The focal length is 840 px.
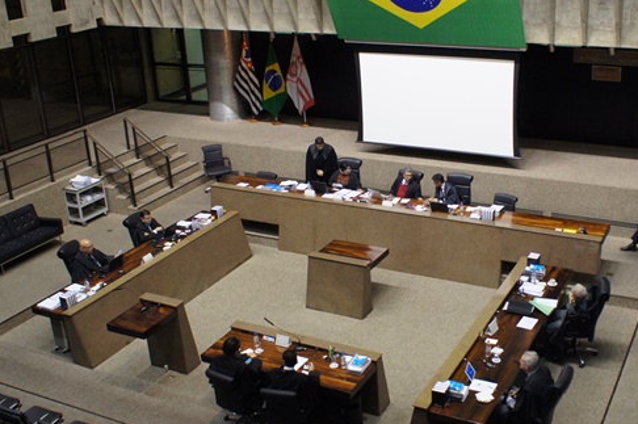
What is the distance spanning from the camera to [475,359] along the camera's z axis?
9.02 meters

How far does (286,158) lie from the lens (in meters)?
16.0

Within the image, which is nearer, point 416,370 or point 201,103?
point 416,370

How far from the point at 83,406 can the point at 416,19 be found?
26.4 ft

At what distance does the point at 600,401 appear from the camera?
9361mm

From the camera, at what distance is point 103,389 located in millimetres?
10075

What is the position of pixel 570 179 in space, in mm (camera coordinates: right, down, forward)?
(4185, -545, 13776)

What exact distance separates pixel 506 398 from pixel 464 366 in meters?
0.57

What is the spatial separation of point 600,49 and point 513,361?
302 inches

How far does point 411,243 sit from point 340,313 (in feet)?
5.72

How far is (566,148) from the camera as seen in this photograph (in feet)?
49.8

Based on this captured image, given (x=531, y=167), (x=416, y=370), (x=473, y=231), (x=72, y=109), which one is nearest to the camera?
(x=416, y=370)

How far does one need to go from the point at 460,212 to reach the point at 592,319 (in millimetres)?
3097

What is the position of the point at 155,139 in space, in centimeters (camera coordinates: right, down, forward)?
(-326, -144, 1680)

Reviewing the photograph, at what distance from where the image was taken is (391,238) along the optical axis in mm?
12755

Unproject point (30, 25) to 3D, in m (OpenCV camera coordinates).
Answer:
(-5.34, -3.46, 15.64)

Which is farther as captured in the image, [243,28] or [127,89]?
[127,89]

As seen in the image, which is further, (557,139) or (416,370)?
(557,139)

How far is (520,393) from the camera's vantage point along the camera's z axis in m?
8.34

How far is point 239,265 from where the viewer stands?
13.3m

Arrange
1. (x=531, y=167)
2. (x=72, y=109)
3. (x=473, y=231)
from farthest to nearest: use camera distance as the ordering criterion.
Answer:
(x=72, y=109), (x=531, y=167), (x=473, y=231)

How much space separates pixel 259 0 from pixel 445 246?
19.8 feet

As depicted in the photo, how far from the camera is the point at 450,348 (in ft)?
35.0
